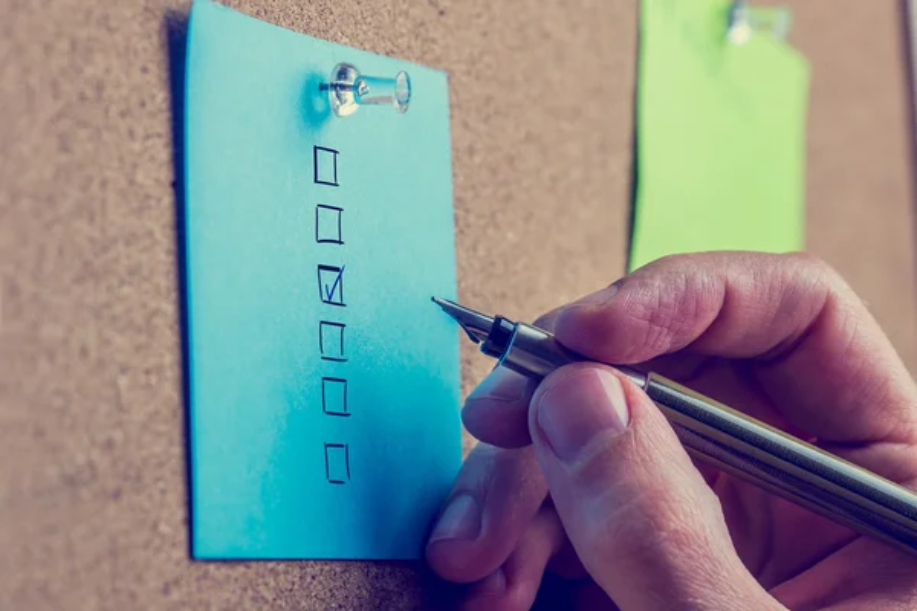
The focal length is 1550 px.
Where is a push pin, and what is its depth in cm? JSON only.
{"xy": [367, 90], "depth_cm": 33.5}
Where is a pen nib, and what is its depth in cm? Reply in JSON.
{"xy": [466, 320], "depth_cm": 33.3}
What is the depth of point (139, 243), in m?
0.299
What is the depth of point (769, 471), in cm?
33.6
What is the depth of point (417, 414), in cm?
35.0
